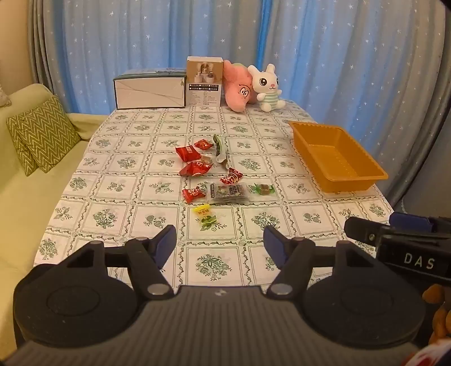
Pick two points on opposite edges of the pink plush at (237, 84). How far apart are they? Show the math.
Real size ≈ 11.1 cm
Opposite edges: (223, 88), (252, 81)
Size in the image = sqrt((252 - 223)^2 + (88 - 81)^2) = 30 px
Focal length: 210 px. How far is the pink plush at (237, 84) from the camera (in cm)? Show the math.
Distance from the camera = focal length * real size / size in the image = 210 * 11.1 / 30 = 77.7 cm
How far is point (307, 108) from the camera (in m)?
1.01
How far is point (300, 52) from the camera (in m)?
0.81
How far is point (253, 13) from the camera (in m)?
0.69
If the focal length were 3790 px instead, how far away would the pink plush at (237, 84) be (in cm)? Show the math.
Distance from the camera = focal length * real size / size in the image = 3790 * 11.1 / 30 = 1402.3 cm
